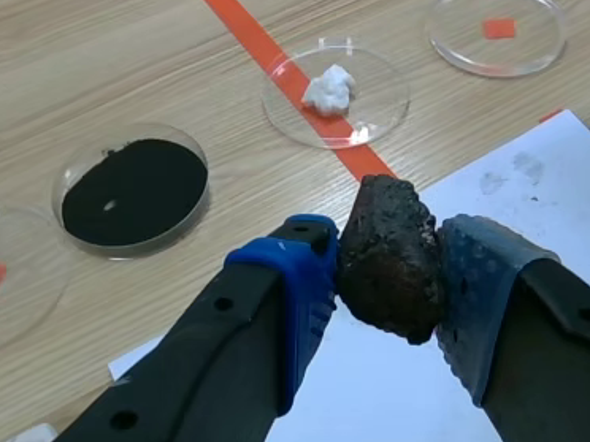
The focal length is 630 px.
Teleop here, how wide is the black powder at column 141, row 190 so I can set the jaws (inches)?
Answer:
About 3.1 inches.
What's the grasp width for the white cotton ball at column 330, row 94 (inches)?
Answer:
About 1.0 inches.
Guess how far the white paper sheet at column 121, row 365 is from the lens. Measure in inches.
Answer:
About 11.7 inches.
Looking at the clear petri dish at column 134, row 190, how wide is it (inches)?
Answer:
About 3.6 inches.
